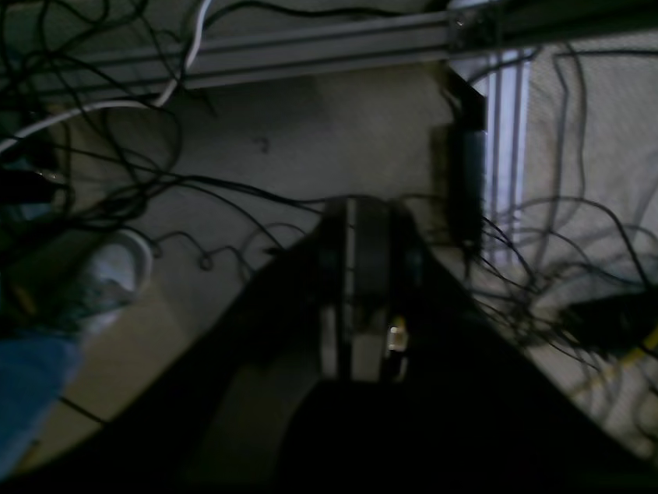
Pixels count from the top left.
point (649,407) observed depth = 98.3cm.
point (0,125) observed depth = 65.1cm.
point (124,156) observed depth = 83.0cm.
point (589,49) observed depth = 70.6cm.
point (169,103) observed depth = 78.3cm.
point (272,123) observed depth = 77.6cm.
